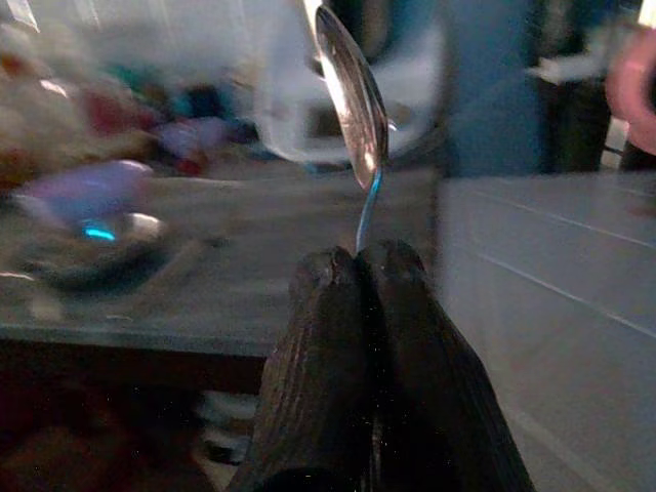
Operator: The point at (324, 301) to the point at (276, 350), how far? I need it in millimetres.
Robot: Approximately 12 mm.
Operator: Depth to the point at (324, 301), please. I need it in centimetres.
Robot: Approximately 7.3 cm.
